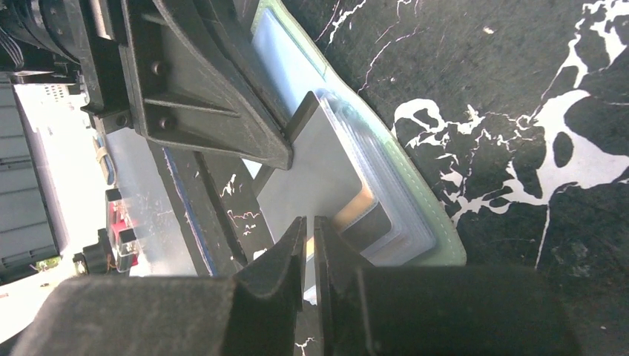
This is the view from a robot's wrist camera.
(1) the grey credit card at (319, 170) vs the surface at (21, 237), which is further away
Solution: The surface at (21, 237).
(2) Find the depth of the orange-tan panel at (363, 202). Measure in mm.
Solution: Approx. 128 millimeters.
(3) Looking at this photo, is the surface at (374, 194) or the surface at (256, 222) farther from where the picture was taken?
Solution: The surface at (256, 222).
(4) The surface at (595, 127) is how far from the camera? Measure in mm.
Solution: Approx. 87 millimeters.
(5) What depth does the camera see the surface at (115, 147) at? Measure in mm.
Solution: Approx. 671 millimeters.
